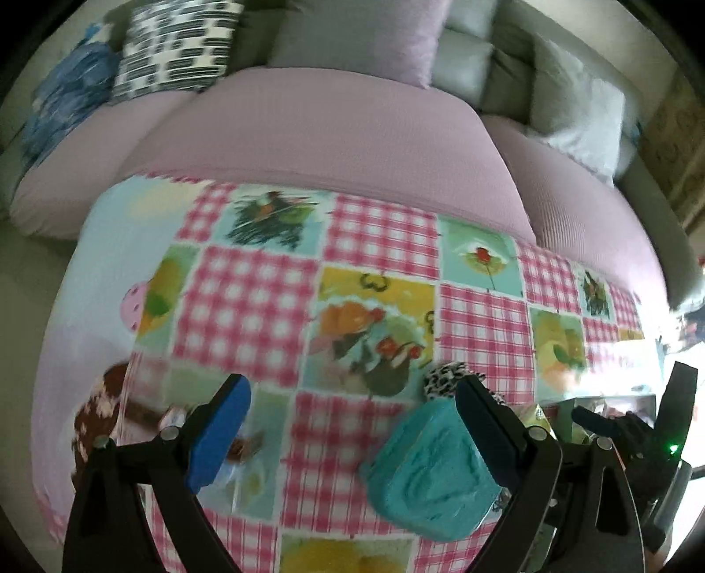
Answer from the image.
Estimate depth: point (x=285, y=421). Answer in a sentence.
The z-distance from the camera to point (x=285, y=421) is 20.1 centimetres.
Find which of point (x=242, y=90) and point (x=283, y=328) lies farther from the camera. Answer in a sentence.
Of the two, point (x=242, y=90) and point (x=283, y=328), the farther is point (x=242, y=90).
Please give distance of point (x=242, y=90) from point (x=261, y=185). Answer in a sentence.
The distance separating point (x=242, y=90) and point (x=261, y=185) is roughly 35.5 centimetres.
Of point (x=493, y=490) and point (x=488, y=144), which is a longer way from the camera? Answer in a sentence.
Ranking point (x=493, y=490) and point (x=488, y=144) by depth, the farther comes out as point (x=488, y=144).
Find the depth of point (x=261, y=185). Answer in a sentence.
Along the camera's viewing axis, point (x=261, y=185) is 30.0 centimetres out.
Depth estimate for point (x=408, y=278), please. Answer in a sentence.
In camera coordinates, point (x=408, y=278) has a depth of 26.7 centimetres.
